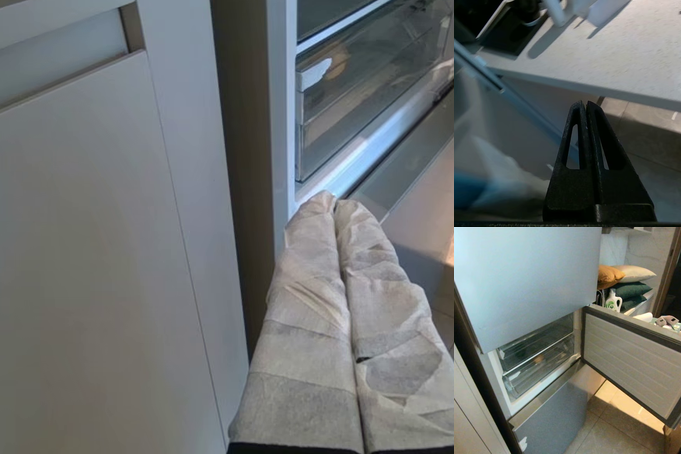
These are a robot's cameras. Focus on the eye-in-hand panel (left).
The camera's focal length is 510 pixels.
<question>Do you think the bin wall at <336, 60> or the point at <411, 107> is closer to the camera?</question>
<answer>bin wall at <336, 60></answer>
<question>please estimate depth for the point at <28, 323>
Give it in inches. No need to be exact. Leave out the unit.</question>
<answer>14</answer>
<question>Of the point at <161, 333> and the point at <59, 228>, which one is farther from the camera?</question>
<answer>point at <161, 333></answer>
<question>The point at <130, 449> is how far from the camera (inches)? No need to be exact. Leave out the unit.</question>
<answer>21</answer>
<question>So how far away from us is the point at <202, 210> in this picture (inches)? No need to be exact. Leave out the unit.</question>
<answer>18</answer>
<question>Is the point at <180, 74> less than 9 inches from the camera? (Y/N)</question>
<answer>N</answer>
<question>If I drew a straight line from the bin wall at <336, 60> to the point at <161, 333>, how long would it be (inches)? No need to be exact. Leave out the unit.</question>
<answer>13</answer>
